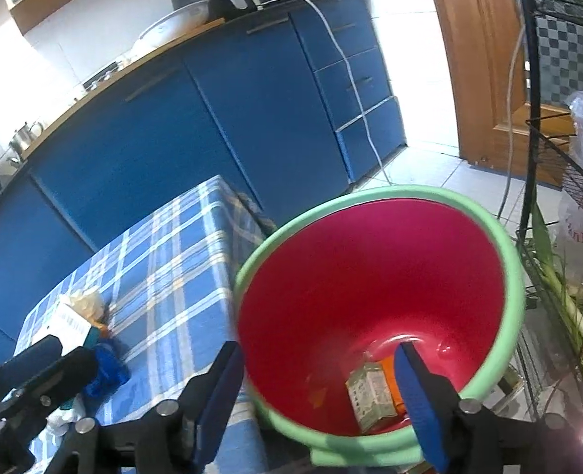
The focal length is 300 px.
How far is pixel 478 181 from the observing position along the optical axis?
3.273 ft

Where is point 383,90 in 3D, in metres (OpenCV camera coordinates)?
(0.367, -0.628, 1.132)

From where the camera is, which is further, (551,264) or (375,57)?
(375,57)

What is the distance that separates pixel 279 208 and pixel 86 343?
846 mm

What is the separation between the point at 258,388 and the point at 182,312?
9.6 centimetres

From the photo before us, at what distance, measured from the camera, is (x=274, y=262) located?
1.029 ft

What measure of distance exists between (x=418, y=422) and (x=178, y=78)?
32.72 inches

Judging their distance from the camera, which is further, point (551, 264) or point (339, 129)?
point (339, 129)

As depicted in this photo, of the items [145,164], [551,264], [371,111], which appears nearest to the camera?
[551,264]

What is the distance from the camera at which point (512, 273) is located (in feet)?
0.520

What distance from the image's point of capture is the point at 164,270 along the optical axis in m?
0.316

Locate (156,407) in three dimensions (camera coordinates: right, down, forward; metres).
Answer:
(-0.039, 0.046, 0.069)

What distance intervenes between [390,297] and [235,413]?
0.898 ft

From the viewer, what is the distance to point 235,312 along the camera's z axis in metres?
0.242

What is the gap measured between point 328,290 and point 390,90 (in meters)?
1.127

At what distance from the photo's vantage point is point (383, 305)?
0.390 m

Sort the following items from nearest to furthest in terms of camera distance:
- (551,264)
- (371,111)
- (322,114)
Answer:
(551,264) → (322,114) → (371,111)

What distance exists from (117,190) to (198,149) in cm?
24.3

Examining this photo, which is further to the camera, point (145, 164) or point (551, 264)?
point (145, 164)

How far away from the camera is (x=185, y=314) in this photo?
0.814 ft

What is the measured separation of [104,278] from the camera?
379mm

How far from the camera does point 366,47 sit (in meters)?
1.001

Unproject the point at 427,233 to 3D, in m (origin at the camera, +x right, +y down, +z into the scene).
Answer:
(0.136, -0.006, 0.284)
